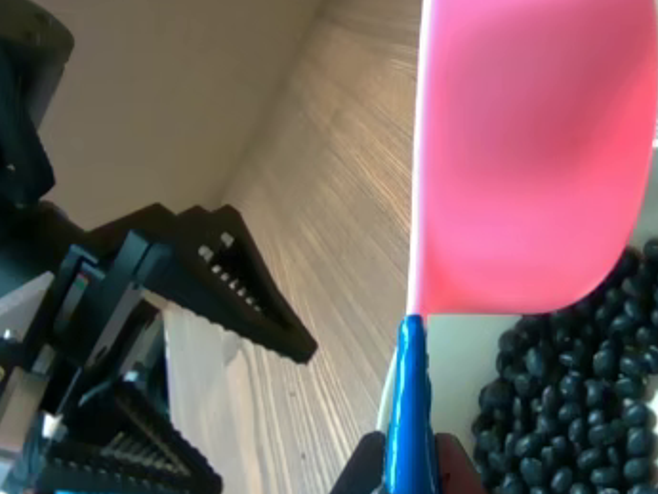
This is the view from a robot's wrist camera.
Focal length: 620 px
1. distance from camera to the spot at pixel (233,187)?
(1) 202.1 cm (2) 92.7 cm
(2)
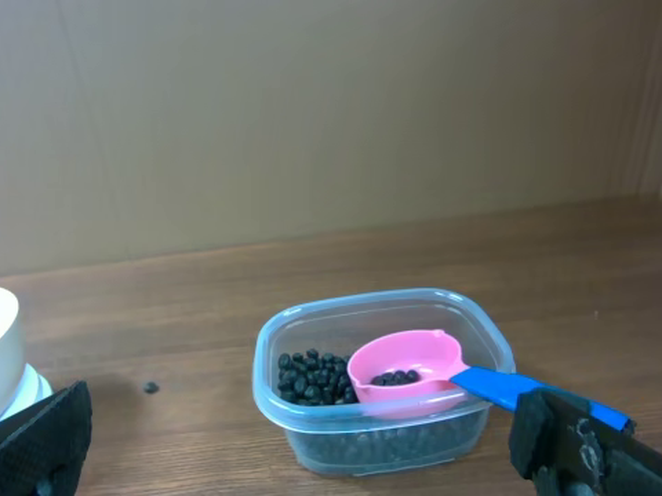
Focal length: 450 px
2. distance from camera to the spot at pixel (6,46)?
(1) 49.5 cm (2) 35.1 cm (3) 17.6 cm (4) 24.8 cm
(1)
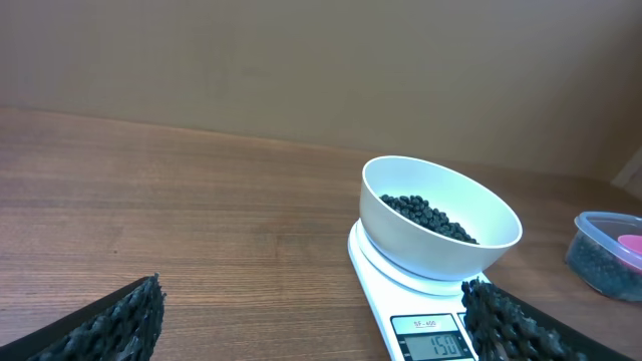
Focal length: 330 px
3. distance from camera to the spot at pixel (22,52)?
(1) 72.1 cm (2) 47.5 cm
(2)
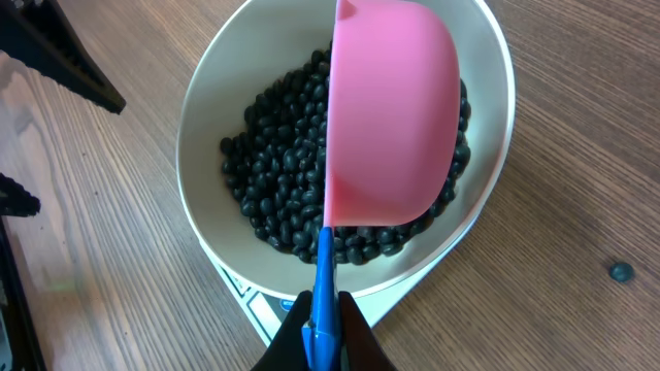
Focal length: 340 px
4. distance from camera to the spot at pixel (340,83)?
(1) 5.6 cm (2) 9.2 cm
(2)
